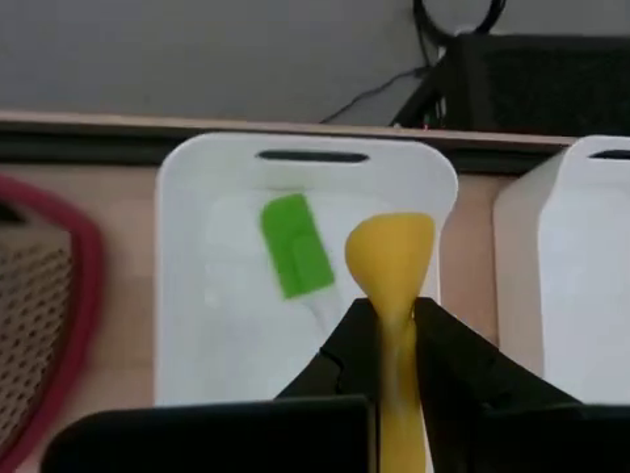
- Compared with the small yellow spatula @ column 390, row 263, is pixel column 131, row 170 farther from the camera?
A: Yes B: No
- A: Yes
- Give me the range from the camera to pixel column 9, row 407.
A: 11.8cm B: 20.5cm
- B: 20.5cm
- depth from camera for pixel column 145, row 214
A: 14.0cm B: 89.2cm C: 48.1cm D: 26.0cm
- D: 26.0cm
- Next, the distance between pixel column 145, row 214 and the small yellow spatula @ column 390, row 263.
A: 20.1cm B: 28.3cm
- A: 20.1cm
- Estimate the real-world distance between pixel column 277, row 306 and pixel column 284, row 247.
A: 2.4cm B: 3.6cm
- B: 3.6cm
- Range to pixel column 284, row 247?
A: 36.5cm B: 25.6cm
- B: 25.6cm
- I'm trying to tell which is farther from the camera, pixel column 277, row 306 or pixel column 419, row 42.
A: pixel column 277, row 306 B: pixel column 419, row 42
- B: pixel column 419, row 42
